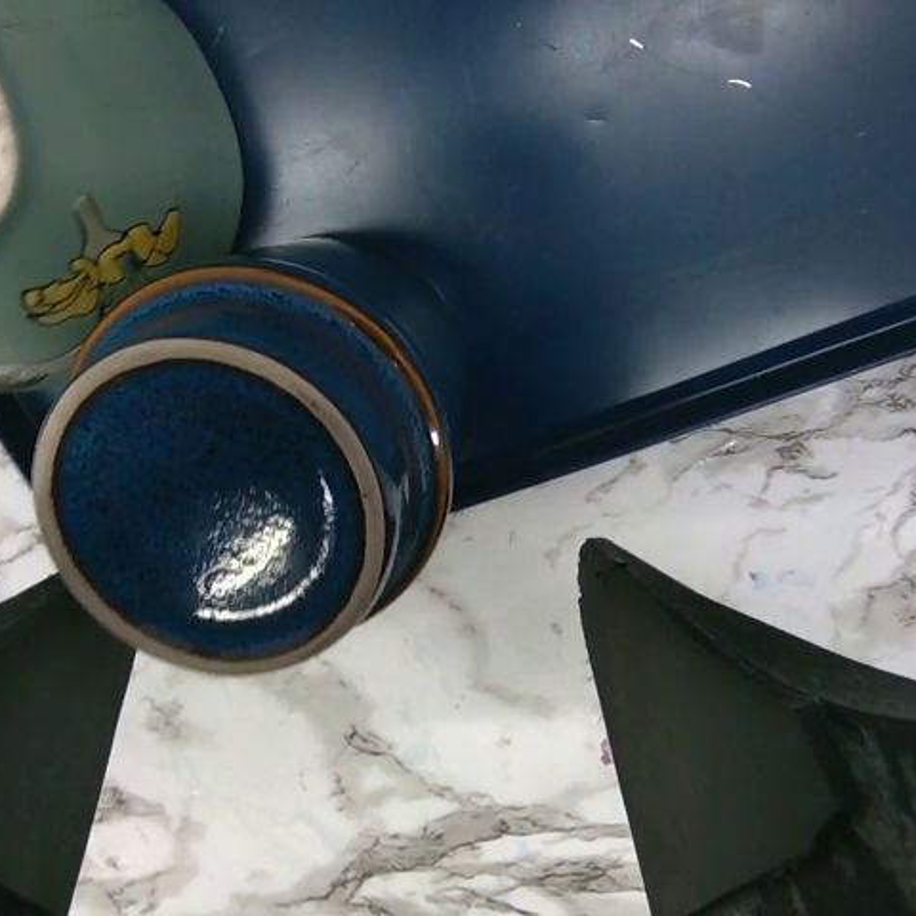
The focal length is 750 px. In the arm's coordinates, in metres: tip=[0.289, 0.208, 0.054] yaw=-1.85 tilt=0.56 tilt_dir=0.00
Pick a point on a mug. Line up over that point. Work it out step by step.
Mug: pixel (243, 458)
Where the gripper would land: (359, 561)
Offset right in the picture: about -0.006 m
Offset up in the picture: about 0.036 m
Picture right, in the arm's axes = (cos(yaw), sin(yaw)) = (cos(-1.85), sin(-1.85)) = (-0.276, -0.961)
Picture up, in the arm's axes = (-sin(yaw), cos(yaw)) = (0.961, -0.276)
Move = offset right * picture right + offset up * picture up = -0.006 * (-0.276, -0.961) + 0.036 * (0.961, -0.276) = (0.036, -0.004) m
Target = tip + move = (0.289, 0.208) + (0.036, -0.004) = (0.325, 0.204) m
Length of the move = sqrt(0.036^2 + (-0.004)^2) = 0.036 m
Already lined up (within 0.02 m)? 0.036 >= 0.02, so no
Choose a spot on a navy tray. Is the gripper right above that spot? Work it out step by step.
Navy tray: pixel (693, 210)
Where the gripper would land: (359, 561)
Offset right in the picture: about 0.063 m
Offset up in the picture: about 0.065 m
Picture right, in the arm's axes = (cos(yaw), sin(yaw)) = (cos(-1.85), sin(-1.85)) = (-0.276, -0.961)
Picture up, in the arm's axes = (-sin(yaw), cos(yaw)) = (0.961, -0.276)
Move = offset right * picture right + offset up * picture up = 0.063 * (-0.276, -0.961) + 0.065 * (0.961, -0.276) = (0.045, -0.078) m
Target = tip + move = (0.289, 0.208) + (0.045, -0.078) = (0.334, 0.130) m
Length of the move = sqrt(0.045^2 + (-0.078)^2) = 0.090 m
Lined up (within 0.02 m)? 0.090 >= 0.02, so no
